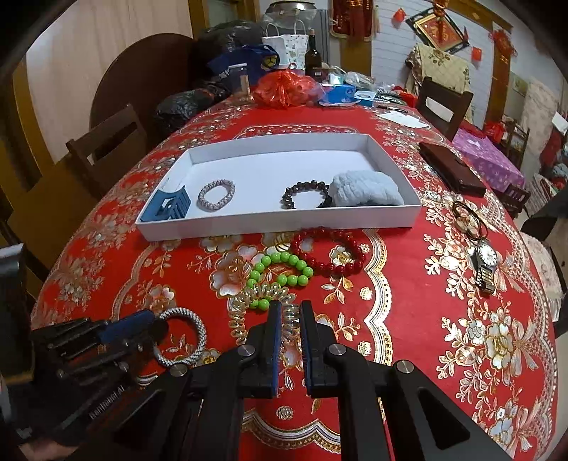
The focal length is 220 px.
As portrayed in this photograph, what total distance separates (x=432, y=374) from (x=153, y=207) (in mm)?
351

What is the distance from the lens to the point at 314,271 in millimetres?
202

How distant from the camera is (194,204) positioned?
0.930 ft

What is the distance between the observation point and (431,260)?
197mm

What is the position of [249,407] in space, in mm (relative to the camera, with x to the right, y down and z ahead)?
(-26, 114, 129)

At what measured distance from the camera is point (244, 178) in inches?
12.36

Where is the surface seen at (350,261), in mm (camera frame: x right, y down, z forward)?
(62, 9, 206)

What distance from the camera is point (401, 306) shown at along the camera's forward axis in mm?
170

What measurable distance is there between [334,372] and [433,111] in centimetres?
103.4

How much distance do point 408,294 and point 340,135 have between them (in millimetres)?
294

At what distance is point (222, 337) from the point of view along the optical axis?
0.167 metres

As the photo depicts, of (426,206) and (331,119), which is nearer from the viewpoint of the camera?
(426,206)

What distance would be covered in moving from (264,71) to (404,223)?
904 millimetres

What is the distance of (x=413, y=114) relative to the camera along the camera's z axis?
58.7 cm

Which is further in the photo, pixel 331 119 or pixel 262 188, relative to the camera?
pixel 331 119

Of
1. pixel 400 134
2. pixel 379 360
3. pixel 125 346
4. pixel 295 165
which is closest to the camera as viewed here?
pixel 125 346

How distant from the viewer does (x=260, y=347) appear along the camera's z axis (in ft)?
0.279

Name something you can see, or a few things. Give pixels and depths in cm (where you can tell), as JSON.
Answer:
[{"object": "white tray", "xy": [277, 224], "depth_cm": 22.5}, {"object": "watch", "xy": [484, 262]}, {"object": "dark wallet", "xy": [451, 174], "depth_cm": 27.9}, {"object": "clear coil hair tie", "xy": [238, 314]}, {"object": "pale blue scrunchie", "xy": [365, 188], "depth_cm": 20.2}, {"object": "silver bracelet", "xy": [216, 195]}]
